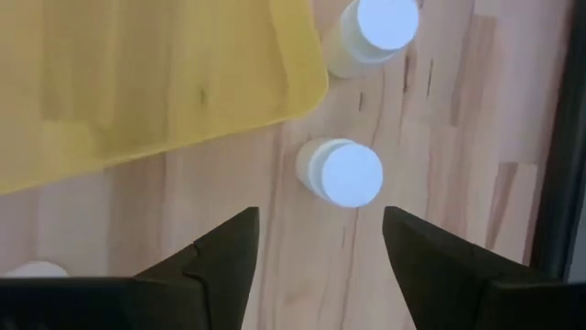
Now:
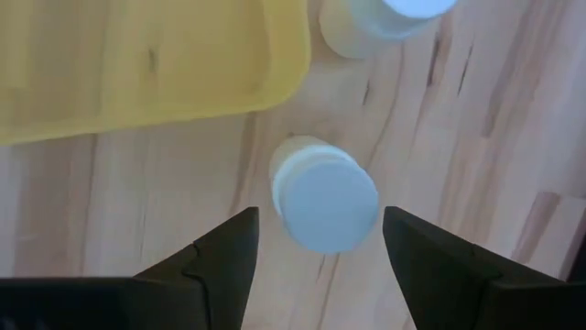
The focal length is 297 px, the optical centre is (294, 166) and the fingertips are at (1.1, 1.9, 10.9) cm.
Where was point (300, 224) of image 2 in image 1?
[335, 190]
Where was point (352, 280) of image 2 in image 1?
[369, 246]
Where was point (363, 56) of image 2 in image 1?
[355, 75]
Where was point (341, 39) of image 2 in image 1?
[339, 66]
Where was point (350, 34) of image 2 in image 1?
[346, 62]
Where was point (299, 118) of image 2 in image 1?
[314, 126]
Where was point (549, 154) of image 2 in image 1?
[503, 133]
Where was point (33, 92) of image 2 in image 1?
[116, 126]
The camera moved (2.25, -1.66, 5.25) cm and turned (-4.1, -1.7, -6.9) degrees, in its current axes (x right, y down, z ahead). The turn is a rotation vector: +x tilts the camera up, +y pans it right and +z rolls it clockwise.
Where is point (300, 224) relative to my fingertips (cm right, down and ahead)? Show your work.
Same point in image 1: (335, 190)
Lens distortion: small
Without the rotation = (335, 190) rotated by (4.1, 1.7, 6.9) degrees = (342, 174)
Shift in y = 174 - 224 = -50 px
Pixels from centre = 174 - 166 = 8 px
Depth = (focal length * move down - pixels from centre * move ahead) / shift = (297 * (-1.66) - 8 * 5.25) / (-50) = (-493.02 - 42) / (-50) = -535.02 / (-50) = 10.7 cm
Right of the camera = (x - centre x) * depth / focal length = (300 - 294) * 10.7 / 297 = 0.2 cm
Down from the camera = (y - centre y) * depth / focal length = (224 - 166) * 10.7 / 297 = 2.1 cm
From the fingertips = (right, down, depth) - fingertips = (0.2, 2.1, 10.7) - (1.1, 1.9, 10.9) = (-0.9, 0.2, -0.2) cm
Between the fingers? yes
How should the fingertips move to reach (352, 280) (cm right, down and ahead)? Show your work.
Same point in image 1: (369, 246)
Lens distortion: small
Without the rotation = (369, 246) rotated by (4.1, 1.7, 6.9) degrees = (368, 233)
Shift in y = 233 - 280 = -47 px
Pixels from centre = 233 - 166 = 67 px
Depth = (focal length * move down - pixels from centre * move ahead) / shift = (297 * (-1.66) - 67 * 5.25) / (-47) = (-493.02 - 351.75) / (-47) = -844.77 / (-47) = 18.0 cm
Right of the camera = (x - centre x) * depth / focal length = (352 - 294) * 18.0 / 297 = 3.5 cm
Down from the camera = (y - centre y) * depth / focal length = (280 - 166) * 18.0 / 297 = 6.9 cm
From the fingertips = (right, down, depth) - fingertips = (3.5, 6.9, 18.0) - (1.1, 1.9, 10.9) = (2.4, 5.0, 7.1) cm
Between the fingers? no
